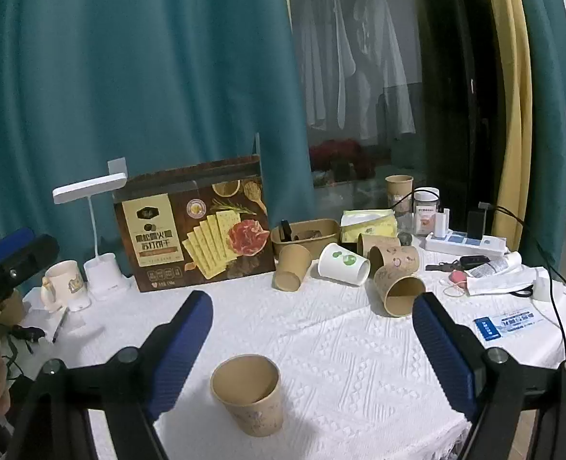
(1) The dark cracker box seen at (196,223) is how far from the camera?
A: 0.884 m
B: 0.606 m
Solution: B
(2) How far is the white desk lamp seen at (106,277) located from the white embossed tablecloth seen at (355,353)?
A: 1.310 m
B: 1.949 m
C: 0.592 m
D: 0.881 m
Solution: C
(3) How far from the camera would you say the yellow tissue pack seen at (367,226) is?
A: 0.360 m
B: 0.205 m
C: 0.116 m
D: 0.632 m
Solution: D
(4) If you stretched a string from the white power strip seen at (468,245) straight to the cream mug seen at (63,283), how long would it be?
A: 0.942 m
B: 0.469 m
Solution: A
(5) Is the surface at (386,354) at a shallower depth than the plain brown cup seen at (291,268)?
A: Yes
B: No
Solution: A
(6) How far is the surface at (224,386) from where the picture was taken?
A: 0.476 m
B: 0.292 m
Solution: B
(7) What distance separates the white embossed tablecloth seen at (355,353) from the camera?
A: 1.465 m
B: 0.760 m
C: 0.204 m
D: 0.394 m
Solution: D
